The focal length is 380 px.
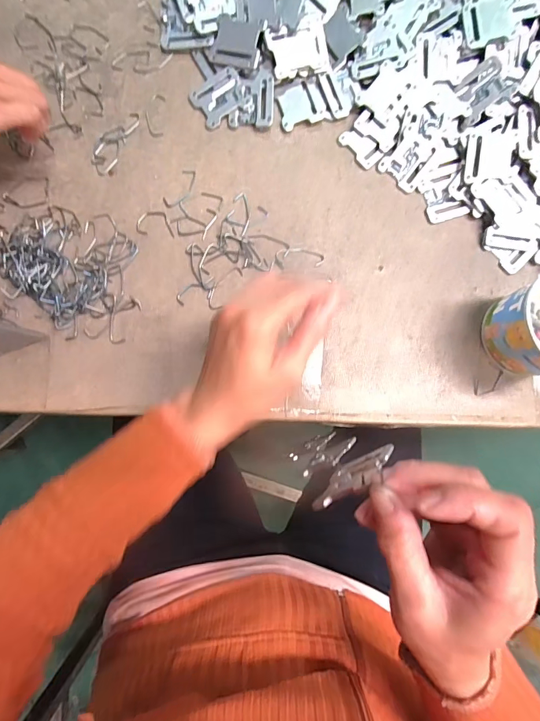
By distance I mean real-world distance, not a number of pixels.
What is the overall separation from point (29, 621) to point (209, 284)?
0.899ft

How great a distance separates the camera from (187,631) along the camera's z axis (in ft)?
1.021

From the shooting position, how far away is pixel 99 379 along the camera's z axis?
34.2cm

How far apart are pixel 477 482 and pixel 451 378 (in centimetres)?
20.5

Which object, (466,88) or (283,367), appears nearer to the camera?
(283,367)

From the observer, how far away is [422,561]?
7.21 inches

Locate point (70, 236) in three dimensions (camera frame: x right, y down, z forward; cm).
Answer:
(-18.6, -11.5, 35.5)

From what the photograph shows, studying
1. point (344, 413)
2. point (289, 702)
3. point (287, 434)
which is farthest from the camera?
point (287, 434)

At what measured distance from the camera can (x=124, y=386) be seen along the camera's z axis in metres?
0.342

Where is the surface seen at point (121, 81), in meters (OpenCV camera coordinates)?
(-0.147, -0.277, 0.378)

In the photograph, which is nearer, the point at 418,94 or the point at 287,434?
the point at 418,94

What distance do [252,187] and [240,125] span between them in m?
0.066

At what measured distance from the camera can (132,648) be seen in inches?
12.65

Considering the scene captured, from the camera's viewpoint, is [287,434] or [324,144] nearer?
[324,144]

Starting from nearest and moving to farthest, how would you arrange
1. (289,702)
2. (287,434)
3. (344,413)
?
(289,702), (344,413), (287,434)

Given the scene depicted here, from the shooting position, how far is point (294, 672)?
0.911ft

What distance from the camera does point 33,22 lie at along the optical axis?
38.1 centimetres

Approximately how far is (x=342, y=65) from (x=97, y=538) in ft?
1.539

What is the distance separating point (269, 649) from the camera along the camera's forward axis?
0.942 ft

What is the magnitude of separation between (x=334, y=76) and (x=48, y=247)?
1.069 feet

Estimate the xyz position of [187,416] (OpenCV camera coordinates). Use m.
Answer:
(-0.055, 0.038, 0.253)

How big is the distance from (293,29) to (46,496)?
0.453 m

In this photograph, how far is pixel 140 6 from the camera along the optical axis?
38.6 cm
